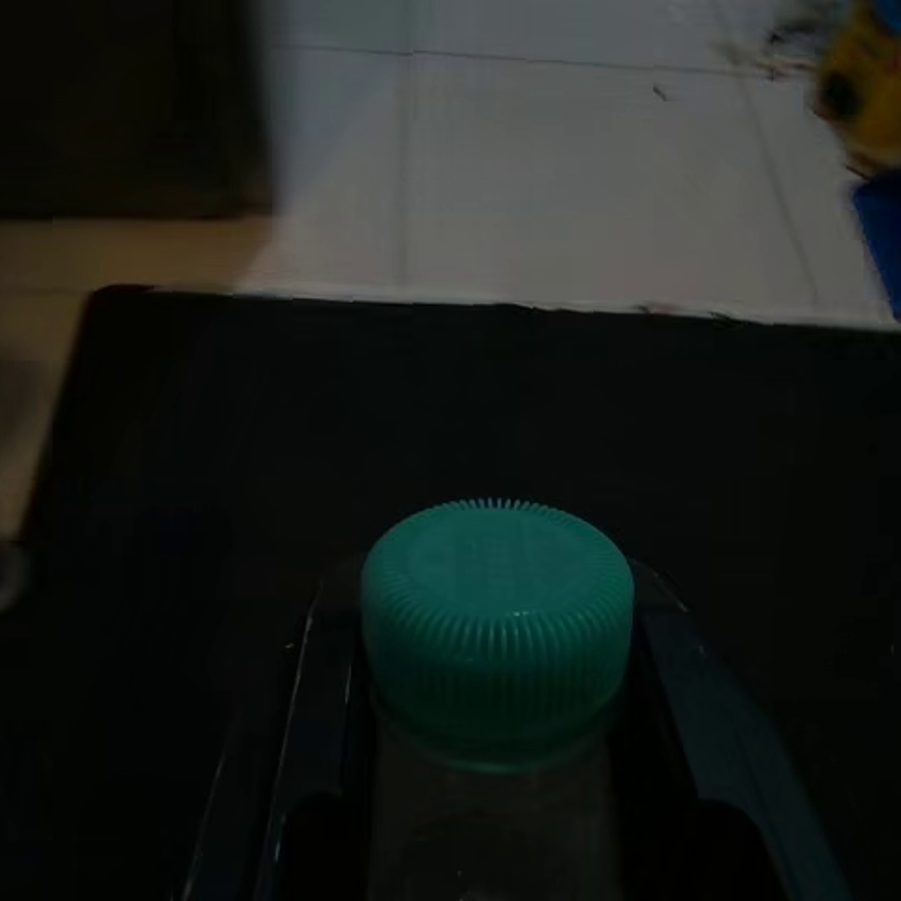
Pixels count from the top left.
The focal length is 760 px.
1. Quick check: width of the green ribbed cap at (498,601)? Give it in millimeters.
Best guess: 24 millimeters.
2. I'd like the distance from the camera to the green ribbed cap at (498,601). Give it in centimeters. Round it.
Depth: 6 centimeters.
